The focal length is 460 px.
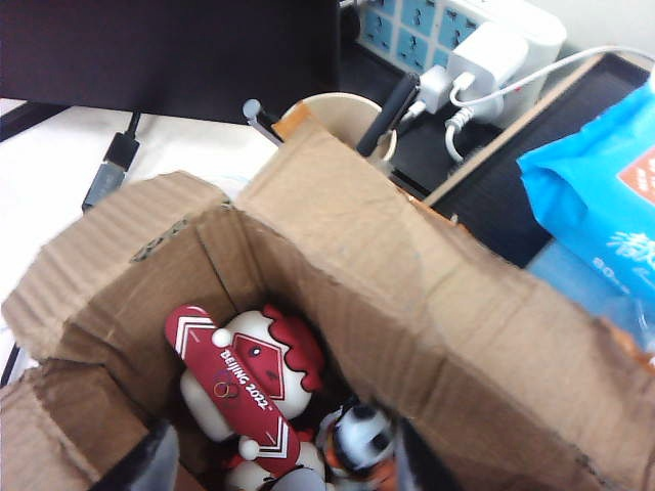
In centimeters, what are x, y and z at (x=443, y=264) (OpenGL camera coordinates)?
(4.3, -0.8, -18.4)

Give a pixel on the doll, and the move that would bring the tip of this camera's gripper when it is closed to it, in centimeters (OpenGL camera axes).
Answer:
(357,443), offset (2.0, -5.0, -10.8)

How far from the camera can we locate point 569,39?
36.0 cm

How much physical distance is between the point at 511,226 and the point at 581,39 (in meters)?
0.226

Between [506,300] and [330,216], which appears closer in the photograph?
[506,300]

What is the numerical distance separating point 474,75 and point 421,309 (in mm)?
235

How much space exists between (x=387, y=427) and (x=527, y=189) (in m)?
0.122

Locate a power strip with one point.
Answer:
[461,31]

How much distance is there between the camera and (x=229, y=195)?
0.215m

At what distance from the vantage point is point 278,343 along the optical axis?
237mm

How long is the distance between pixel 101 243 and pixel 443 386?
0.158 m

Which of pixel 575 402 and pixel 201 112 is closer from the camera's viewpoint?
pixel 575 402

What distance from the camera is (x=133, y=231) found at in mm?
208

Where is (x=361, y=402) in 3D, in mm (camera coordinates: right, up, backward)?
(13, -75, -222)

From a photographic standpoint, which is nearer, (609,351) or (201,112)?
(609,351)

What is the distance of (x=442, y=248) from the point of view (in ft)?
0.616

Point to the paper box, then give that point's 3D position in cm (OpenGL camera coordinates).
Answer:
[338,277], at (0.2, -1.4, -18.9)

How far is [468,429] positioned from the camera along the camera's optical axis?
0.586 ft

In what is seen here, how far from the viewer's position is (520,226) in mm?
215

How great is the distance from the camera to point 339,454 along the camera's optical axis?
210mm
